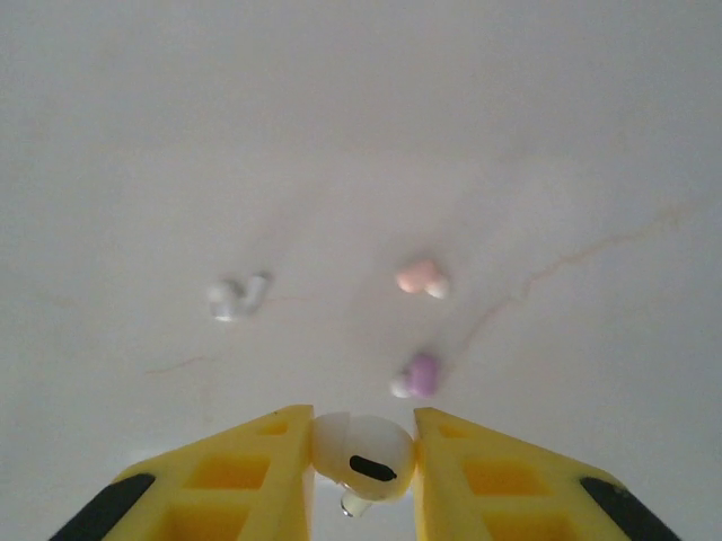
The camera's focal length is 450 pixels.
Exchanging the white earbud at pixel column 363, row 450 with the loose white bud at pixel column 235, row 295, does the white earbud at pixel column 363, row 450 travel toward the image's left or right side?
Left.
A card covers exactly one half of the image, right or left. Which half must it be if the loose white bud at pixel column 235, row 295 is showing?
Right.
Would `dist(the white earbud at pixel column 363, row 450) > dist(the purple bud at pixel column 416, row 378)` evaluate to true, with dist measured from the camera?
No.
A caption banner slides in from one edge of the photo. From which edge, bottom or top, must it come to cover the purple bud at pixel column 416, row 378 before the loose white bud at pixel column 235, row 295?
Bottom.
